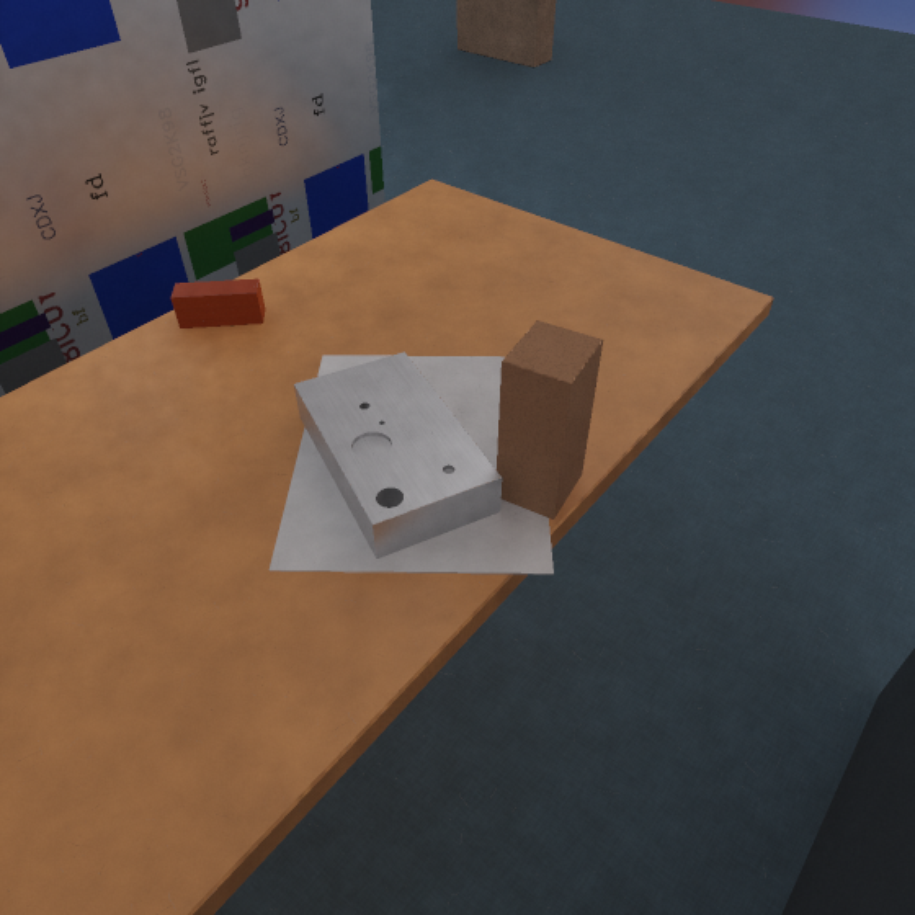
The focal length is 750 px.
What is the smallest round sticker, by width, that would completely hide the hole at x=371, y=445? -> 4cm
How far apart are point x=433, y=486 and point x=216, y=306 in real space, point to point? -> 40cm
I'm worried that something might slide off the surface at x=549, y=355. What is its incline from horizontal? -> 0°
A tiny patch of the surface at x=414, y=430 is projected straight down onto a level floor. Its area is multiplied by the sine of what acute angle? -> 90°
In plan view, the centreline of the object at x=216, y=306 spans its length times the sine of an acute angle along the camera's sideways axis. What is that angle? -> 84°
